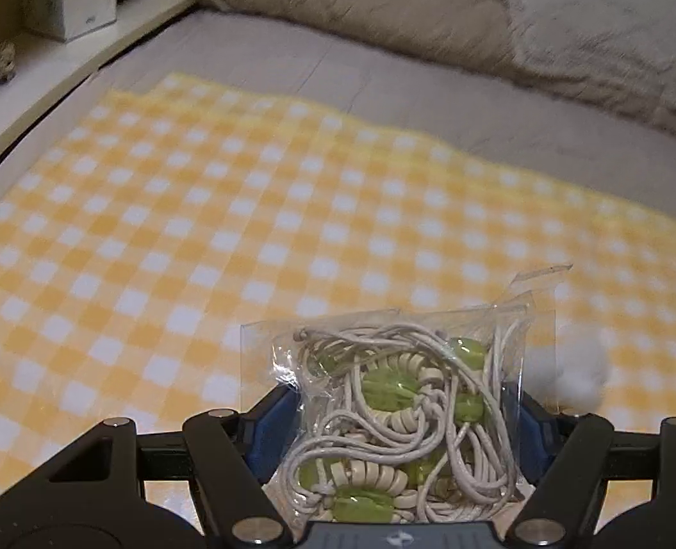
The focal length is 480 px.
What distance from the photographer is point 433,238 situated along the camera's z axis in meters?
0.387

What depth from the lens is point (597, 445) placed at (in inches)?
3.13

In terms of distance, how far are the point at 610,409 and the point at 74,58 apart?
646 millimetres

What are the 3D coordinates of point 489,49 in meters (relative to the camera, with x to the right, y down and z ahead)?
(0.217, -0.336, 0.627)

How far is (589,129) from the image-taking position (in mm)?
587

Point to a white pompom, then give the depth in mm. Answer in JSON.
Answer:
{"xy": [583, 370], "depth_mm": 275}

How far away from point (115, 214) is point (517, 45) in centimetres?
59.6

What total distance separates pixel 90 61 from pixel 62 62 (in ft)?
0.128

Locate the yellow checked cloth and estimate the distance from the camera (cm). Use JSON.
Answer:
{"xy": [208, 210], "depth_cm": 36.1}

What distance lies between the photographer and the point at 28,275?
28.5cm

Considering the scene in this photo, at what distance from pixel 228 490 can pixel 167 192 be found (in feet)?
1.092

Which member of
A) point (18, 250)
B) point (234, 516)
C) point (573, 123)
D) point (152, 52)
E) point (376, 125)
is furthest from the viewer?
point (573, 123)

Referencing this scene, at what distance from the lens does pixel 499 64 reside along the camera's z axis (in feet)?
2.084

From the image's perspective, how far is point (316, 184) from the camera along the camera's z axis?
406 mm

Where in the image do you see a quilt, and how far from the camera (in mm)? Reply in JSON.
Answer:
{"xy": [528, 5], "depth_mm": 621}

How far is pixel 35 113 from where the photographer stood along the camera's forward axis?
1.294 ft

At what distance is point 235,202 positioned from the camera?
1.226 ft

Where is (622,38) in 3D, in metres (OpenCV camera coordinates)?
(0.446, -0.388, 0.601)

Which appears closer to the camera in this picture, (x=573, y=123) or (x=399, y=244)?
(x=399, y=244)

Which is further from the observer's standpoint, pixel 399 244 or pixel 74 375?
pixel 399 244

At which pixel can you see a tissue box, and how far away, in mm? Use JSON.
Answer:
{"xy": [70, 2], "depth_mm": 468}
